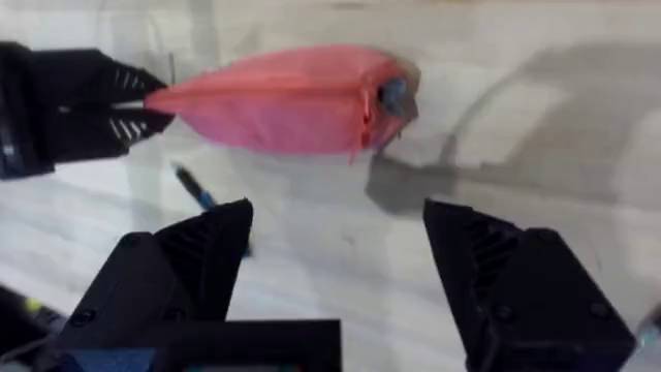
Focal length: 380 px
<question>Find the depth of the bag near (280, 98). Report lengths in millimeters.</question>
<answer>The z-distance from the camera to the bag near (280, 98) is 280 mm.</answer>
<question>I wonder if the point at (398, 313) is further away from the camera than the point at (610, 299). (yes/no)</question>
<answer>Yes.</answer>
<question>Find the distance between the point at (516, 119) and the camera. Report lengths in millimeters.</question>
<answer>Along the camera's viewing axis, the point at (516, 119) is 292 mm out.</answer>
